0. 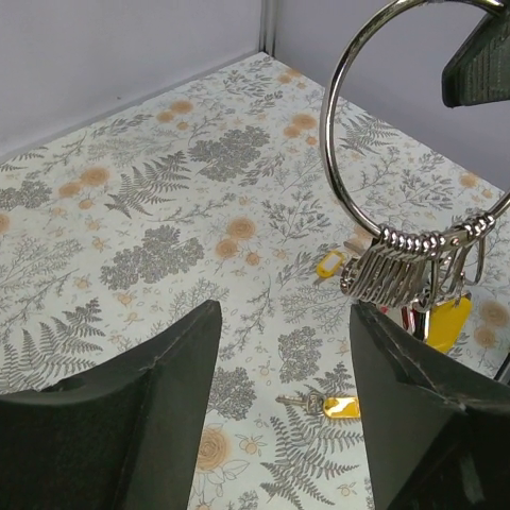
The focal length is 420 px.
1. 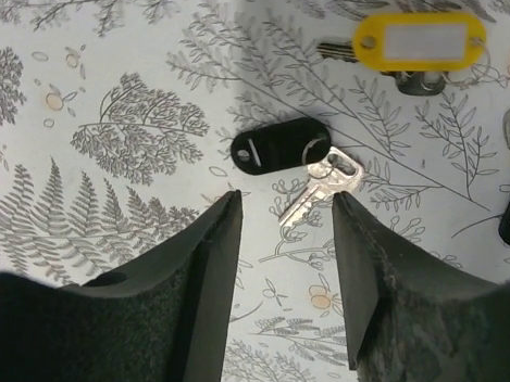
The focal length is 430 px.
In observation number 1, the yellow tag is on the right.
